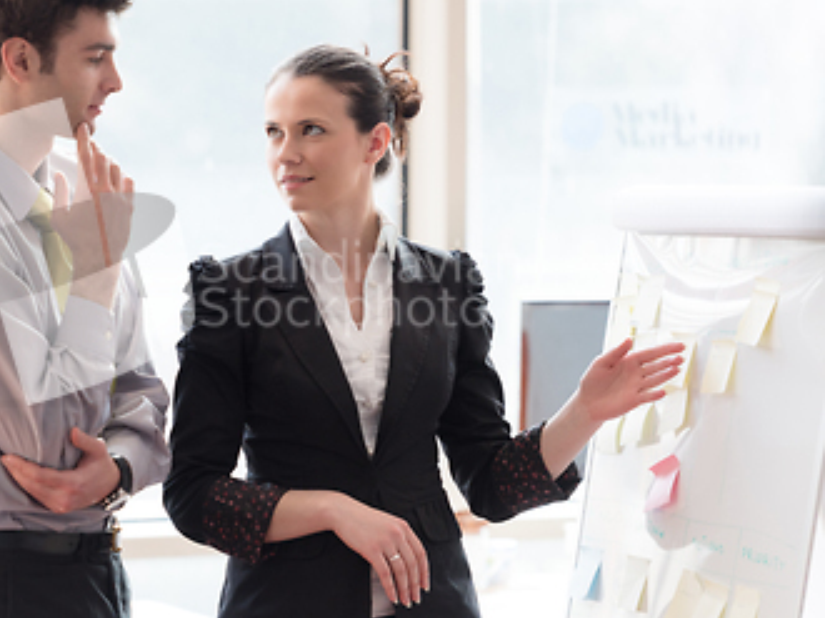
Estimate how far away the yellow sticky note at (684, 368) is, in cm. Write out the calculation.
Opposite edges: (684, 333), (678, 390)
Actual size ≈ 8.2 cm
Size in the image = √((684 - 678)² + (390 - 333)²) = 57 px
Focal length ≈ 2980 px
Distance = focal length · actual size / size in the image = 2980 · 8.2 / 57 = 428.7 cm
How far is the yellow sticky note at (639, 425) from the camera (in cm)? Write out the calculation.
Opposite edges: (642, 406), (642, 446)
Actual size ≈ 5.8 cm
Size in the image = 446 - 406 = 40 px
Distance = focal length · actual size / size in the image = 2980 · 5.8 / 40 = 432.1 cm
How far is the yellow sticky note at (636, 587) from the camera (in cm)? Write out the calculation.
Opposite edges: (636, 556), (632, 611)
Actual size ≈ 8.0 cm
Size in the image = √((636 - 632)² + (611 - 556)²) = 55 px
Distance = focal length · actual size / size in the image = 2980 · 8.0 / 55 = 433.5 cm
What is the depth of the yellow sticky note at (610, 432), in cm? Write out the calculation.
Opposite edges: (610, 420), (610, 453)
Actual size ≈ 4.9 cm
Size in the image = 453 - 420 = 33 px
Distance = focal length · actual size / size in the image = 2980 · 4.9 / 33 = 442.5 cm
